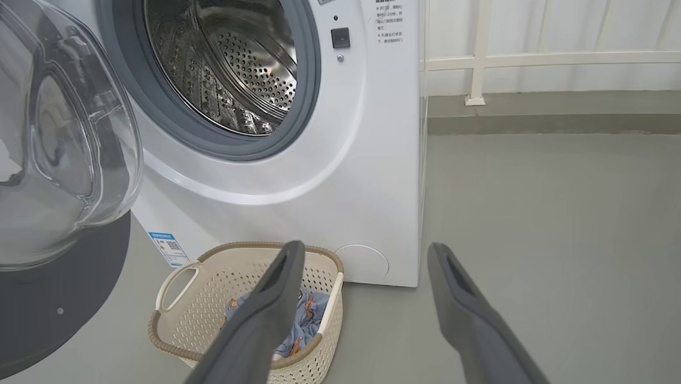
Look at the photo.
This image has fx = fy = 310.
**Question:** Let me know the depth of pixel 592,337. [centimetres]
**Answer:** 47.7cm.

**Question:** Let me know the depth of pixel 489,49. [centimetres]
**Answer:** 105.5cm from the camera.

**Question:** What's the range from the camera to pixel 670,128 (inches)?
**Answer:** The camera is 36.1in from pixel 670,128.

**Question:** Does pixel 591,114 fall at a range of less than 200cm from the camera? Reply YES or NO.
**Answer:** YES

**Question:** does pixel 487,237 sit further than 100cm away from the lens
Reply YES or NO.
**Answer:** NO

